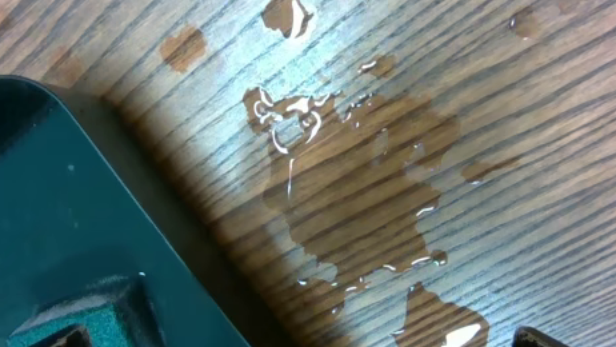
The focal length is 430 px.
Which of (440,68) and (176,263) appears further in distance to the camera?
(176,263)

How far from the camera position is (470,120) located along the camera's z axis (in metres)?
0.168

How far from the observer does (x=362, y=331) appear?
191mm

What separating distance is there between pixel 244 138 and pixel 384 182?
0.196 feet

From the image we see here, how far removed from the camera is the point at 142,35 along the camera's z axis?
17.4 centimetres

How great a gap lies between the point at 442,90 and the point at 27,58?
0.171m

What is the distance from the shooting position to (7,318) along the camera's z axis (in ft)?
0.666

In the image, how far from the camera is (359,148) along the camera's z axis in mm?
175

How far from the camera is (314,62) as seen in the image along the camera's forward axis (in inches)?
6.68

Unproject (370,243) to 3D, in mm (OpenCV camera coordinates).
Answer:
(26, 30, 182)

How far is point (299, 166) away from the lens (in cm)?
17.8

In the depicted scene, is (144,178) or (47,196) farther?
(47,196)

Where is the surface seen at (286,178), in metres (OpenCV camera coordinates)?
(-0.009, 0.002, 0.180)

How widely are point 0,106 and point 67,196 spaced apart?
1.85 inches

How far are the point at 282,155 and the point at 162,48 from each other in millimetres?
64

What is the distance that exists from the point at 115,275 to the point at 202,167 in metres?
0.065

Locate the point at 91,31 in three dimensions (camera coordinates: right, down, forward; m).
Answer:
(-0.088, -0.058, 0.176)

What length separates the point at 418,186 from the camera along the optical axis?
0.175 meters

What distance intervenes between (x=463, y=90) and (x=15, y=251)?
208mm

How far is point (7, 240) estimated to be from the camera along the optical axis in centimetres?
19.5
